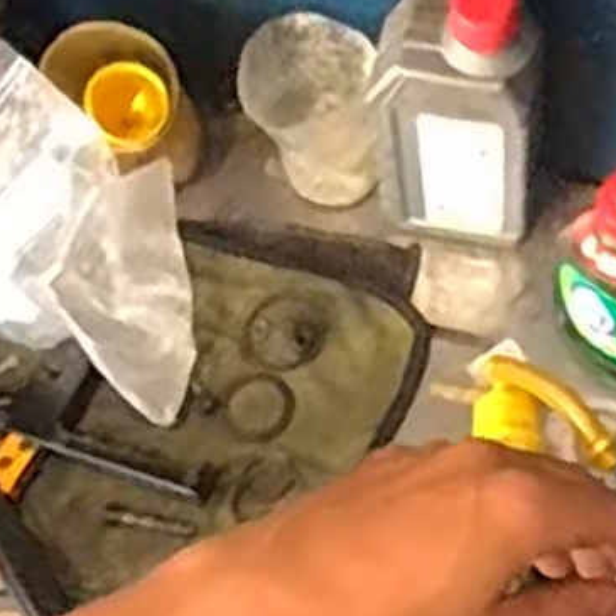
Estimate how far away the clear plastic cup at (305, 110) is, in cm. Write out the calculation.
Endpoints: (310, 11), (312, 203)
True span: about 10.4 cm
Span in pixels = sqrt((312 - 310)^2 + (203 - 11)^2) = 192 px
Focal length: about 1290 px
Depth = focal length * true span / span in pixels = 1290 * 10.4 / 192 = 69.9 cm
